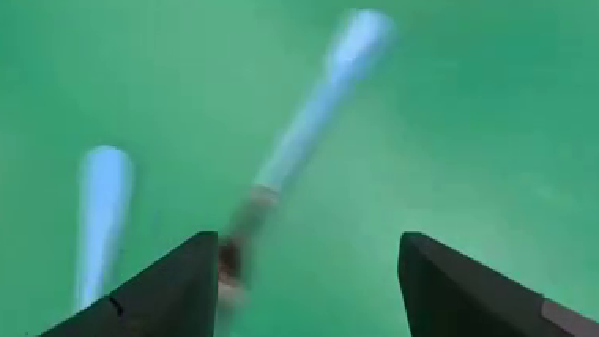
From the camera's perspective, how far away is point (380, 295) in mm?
194

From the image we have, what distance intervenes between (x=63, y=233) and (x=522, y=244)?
18.4cm

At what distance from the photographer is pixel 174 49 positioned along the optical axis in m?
0.243

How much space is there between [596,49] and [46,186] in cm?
24.6

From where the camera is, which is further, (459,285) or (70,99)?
(70,99)

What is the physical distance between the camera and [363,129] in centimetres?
22.0

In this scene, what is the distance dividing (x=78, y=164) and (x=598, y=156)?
0.217 metres

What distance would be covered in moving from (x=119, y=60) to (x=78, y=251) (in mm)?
94

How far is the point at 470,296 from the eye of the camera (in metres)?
0.078

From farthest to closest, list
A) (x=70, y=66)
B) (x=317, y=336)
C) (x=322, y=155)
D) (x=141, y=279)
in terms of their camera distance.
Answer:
(x=70, y=66), (x=322, y=155), (x=317, y=336), (x=141, y=279)

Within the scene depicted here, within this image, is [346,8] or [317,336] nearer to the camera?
[317,336]

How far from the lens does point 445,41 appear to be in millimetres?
234

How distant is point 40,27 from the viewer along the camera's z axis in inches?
10.02

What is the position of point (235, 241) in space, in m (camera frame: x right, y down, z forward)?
(-0.026, 0.029, 0.205)

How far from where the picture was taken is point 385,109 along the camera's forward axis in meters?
0.223

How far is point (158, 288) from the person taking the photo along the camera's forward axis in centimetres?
7.6

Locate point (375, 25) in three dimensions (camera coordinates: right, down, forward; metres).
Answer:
(0.035, -0.066, 0.240)

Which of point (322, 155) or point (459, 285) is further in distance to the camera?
point (322, 155)

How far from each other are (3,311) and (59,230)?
38mm

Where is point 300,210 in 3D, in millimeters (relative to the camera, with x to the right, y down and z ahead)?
(0, 17, 209)

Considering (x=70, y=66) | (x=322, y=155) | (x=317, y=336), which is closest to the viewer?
(x=317, y=336)

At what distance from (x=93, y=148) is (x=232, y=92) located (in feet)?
0.223

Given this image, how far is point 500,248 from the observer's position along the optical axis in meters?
0.198
